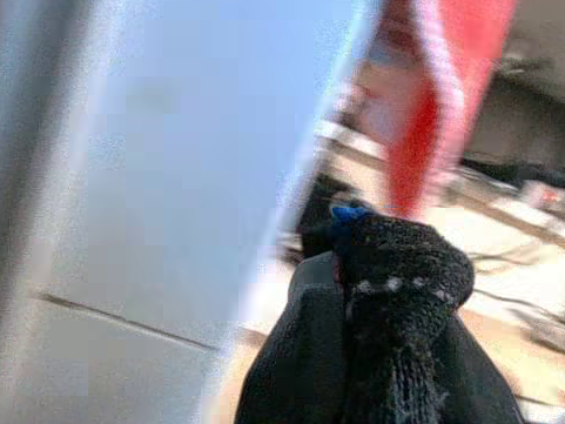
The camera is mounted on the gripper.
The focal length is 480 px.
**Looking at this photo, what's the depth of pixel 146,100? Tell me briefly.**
I'd estimate 10.9 inches.

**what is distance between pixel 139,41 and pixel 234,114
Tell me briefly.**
About 2.5 inches.

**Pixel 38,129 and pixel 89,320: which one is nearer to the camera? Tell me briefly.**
Pixel 38,129 sits closer.

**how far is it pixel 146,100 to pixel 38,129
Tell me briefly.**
They're about 2.3 inches apart.

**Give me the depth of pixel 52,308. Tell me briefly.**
Roughly 12.2 inches.

